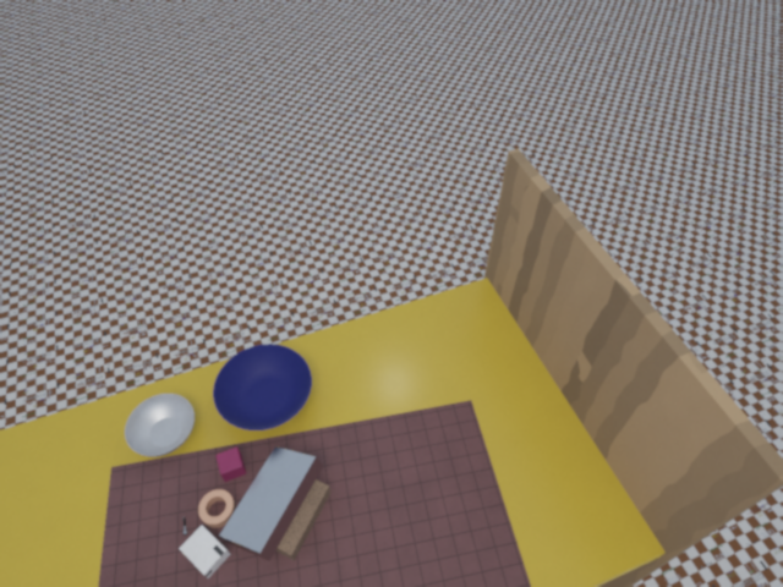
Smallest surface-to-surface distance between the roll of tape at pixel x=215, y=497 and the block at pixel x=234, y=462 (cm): 1.8 cm
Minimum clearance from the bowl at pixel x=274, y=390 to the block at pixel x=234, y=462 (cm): 2.9 cm
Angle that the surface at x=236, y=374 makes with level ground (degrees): 47 degrees
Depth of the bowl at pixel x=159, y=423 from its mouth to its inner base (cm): 3.3 cm
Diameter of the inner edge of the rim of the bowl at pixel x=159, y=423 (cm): 11.3 cm
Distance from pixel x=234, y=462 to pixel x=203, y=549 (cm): 13.4 cm
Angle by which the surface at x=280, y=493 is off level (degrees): 27 degrees
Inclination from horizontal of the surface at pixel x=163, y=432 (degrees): 0 degrees
